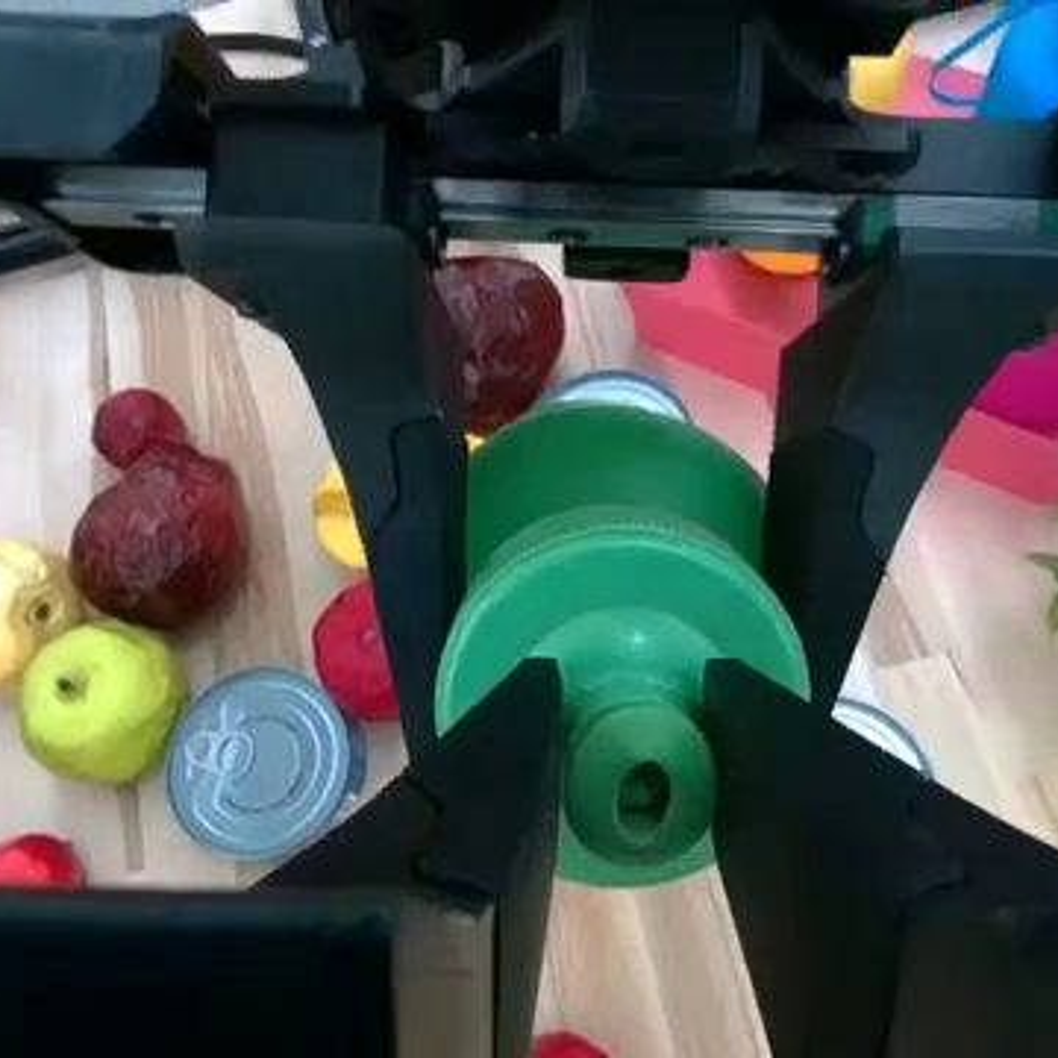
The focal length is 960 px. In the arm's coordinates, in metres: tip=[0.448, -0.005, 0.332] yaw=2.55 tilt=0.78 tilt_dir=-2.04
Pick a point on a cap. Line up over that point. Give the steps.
Cap: pixel (636, 706)
Where the gripper would land: (634, 695)
Offset right in the image ≈ 0.000 m
Offset up in the image ≈ -0.004 m
Image right, in the arm's axes = (cos(yaw), sin(yaw)) = (cos(2.55), sin(2.55)) = (-0.830, 0.558)
Image up, in the arm's axes = (-sin(yaw), cos(yaw)) = (-0.558, -0.830)
Move = offset right × image right + offset up × image up = 0.000 × (-0.830, 0.558) + (-0.004) × (-0.558, -0.830) = (0.002, 0.003) m
Goal = tip + move = (0.448, -0.005) + (0.002, 0.003) = (0.450, -0.002) m
Distance to move = √(0.002² + 0.003²) = 0.004 m
Lined up before the move (within 0.02 m)? 0.004 < 0.02, so yes
